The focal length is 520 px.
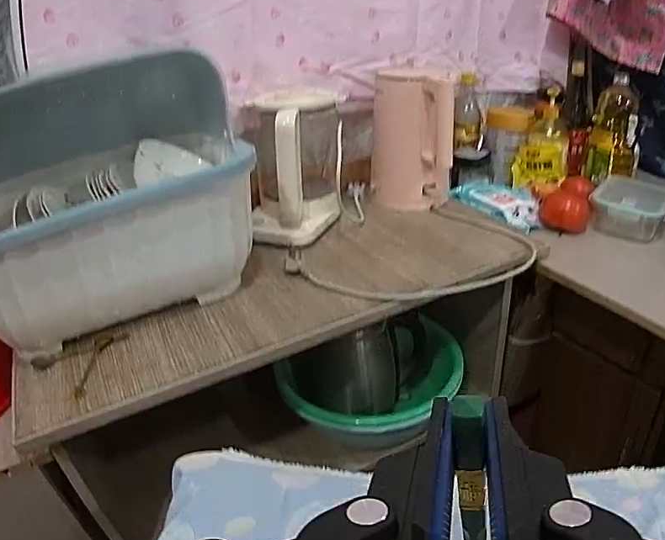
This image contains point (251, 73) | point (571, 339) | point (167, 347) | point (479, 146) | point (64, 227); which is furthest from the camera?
point (479, 146)

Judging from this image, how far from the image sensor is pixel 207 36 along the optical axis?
0.741 m

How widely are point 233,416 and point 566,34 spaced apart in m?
1.126

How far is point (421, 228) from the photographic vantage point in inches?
33.58

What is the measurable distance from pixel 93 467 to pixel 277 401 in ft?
1.375

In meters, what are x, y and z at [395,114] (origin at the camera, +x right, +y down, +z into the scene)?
(0.099, -0.263, 0.850)

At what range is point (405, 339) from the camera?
2.948 feet

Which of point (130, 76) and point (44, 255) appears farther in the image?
point (130, 76)

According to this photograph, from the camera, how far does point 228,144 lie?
0.688 meters

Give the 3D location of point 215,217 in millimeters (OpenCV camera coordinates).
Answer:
(-143, -62, 612)

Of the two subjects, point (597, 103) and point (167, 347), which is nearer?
point (167, 347)

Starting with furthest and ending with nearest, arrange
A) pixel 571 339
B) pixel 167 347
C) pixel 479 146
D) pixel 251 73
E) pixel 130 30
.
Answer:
1. pixel 479 146
2. pixel 571 339
3. pixel 251 73
4. pixel 130 30
5. pixel 167 347

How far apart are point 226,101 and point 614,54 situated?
0.928 metres

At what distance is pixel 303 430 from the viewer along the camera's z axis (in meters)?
0.919

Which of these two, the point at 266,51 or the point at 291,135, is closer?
the point at 291,135

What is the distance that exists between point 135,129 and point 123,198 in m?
0.231

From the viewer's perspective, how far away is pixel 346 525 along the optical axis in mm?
74

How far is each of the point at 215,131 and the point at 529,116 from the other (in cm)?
63.2

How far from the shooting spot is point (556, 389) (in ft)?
3.256

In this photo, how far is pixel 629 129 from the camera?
1.001m

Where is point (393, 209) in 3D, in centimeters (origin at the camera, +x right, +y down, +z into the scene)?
(10.9, -11.0, 92.8)

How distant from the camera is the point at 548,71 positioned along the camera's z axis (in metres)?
1.095

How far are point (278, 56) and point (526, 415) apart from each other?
3.071ft
